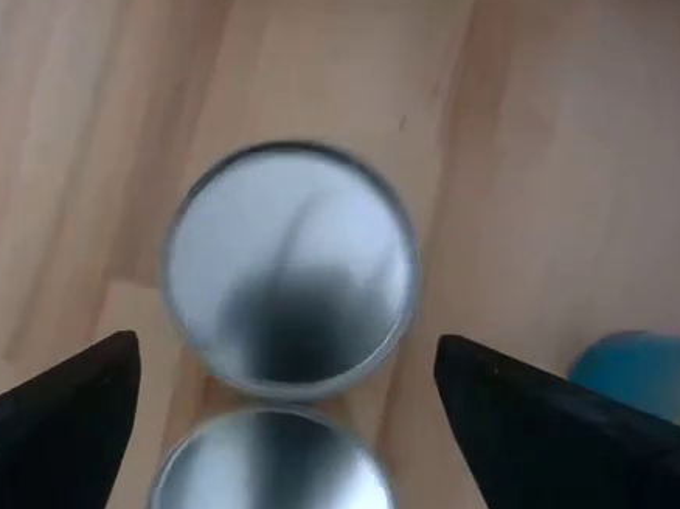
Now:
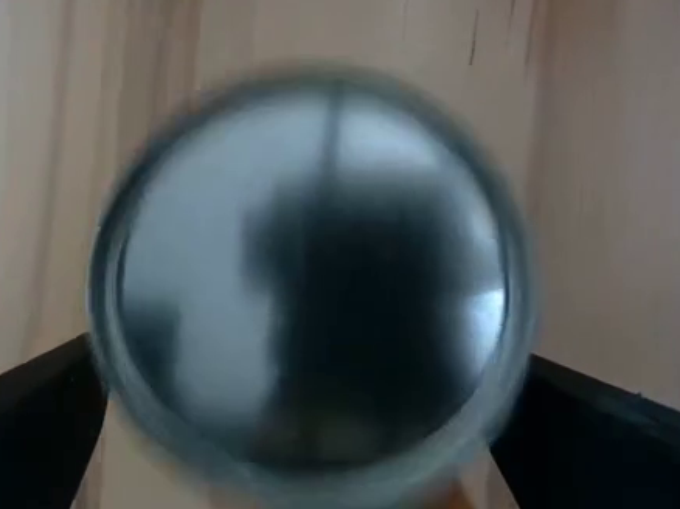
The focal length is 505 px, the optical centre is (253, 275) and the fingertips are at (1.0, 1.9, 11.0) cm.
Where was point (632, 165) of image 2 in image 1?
[502, 226]
